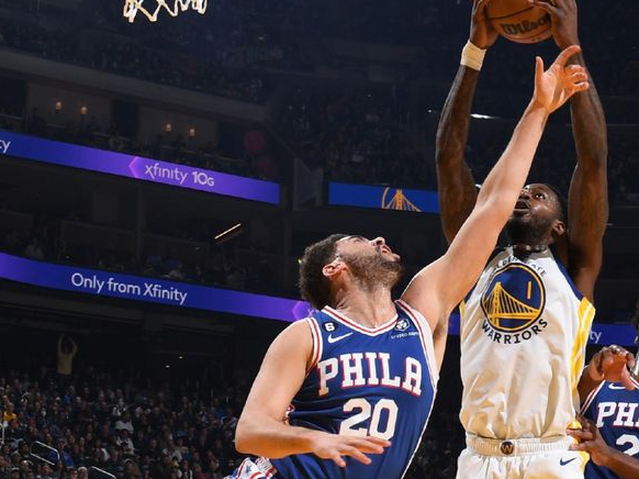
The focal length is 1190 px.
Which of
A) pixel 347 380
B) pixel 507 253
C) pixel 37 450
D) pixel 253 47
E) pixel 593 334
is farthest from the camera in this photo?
pixel 253 47

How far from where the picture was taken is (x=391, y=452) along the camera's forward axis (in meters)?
3.88

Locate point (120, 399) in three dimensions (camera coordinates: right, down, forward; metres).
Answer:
(-4.05, 3.24, 24.05)

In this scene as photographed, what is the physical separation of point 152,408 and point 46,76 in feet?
29.6

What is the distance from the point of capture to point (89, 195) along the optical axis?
2986 cm

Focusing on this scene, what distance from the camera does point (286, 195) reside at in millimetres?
30318

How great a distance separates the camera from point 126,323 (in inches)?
1128

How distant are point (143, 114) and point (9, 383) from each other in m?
9.58

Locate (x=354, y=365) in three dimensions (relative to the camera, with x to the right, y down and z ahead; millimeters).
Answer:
(113, 412, 3875)

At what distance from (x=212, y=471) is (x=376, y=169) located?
1133 cm

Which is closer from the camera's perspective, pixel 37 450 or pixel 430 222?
pixel 37 450

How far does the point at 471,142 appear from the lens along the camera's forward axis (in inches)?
1301

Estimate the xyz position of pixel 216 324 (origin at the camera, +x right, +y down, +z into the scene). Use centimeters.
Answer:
(-262, 217, 3026)

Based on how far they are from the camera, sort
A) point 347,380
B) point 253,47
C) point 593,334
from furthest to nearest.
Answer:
point 253,47, point 593,334, point 347,380

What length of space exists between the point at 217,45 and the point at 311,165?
4.75 m

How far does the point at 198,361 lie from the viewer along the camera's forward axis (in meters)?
30.5

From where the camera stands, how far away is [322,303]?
14.1ft

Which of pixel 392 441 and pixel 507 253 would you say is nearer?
pixel 392 441

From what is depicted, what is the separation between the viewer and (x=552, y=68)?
4.52 meters

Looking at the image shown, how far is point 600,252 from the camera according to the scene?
4.92 metres

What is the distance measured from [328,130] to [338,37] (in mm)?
3987

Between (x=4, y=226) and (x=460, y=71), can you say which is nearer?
(x=460, y=71)

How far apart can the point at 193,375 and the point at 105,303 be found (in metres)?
3.53
